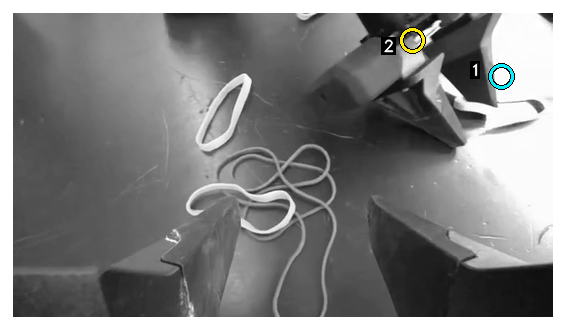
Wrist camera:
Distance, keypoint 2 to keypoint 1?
13.5 cm
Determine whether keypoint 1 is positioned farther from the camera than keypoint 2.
yes
